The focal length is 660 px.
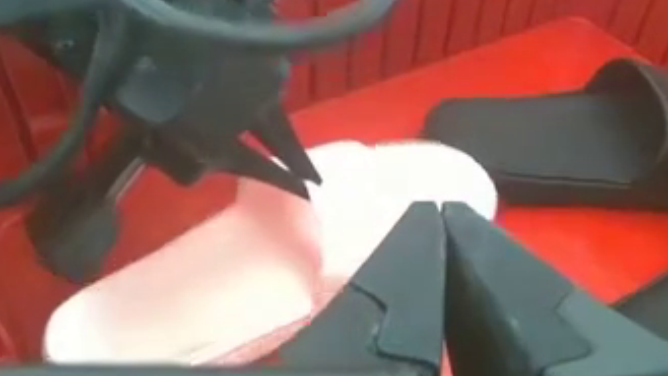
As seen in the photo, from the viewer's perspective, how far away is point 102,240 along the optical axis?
0.886 feet

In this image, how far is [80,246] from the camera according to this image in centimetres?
26.5

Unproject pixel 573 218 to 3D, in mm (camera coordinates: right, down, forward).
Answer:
(163, 20, 441)

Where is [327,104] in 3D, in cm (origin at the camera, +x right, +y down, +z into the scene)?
(-0.4, -6.4, 50.1)

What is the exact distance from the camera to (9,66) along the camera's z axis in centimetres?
36.3

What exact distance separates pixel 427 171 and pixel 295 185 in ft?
0.27

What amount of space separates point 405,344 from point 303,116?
43.4 cm

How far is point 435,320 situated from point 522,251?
22 mm

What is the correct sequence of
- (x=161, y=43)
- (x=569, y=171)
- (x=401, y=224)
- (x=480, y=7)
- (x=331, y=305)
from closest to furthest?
1. (x=331, y=305)
2. (x=401, y=224)
3. (x=161, y=43)
4. (x=569, y=171)
5. (x=480, y=7)

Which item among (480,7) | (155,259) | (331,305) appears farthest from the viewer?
(480,7)

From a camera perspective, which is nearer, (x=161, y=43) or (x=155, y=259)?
(x=161, y=43)

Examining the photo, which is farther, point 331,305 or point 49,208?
point 49,208

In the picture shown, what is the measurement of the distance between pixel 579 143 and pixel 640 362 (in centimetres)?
41.7

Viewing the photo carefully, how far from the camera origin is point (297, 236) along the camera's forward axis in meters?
0.35

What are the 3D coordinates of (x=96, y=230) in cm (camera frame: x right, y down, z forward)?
(-9.3, 1.6, 26.7)

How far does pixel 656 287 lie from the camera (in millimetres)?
375

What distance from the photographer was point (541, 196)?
0.43m

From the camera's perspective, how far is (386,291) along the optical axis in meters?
0.07

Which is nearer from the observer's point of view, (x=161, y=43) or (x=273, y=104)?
(x=161, y=43)

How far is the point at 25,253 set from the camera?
39.4cm

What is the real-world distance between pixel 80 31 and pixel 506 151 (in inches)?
11.48

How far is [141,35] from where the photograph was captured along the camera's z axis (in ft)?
0.76

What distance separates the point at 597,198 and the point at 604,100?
3.13 inches
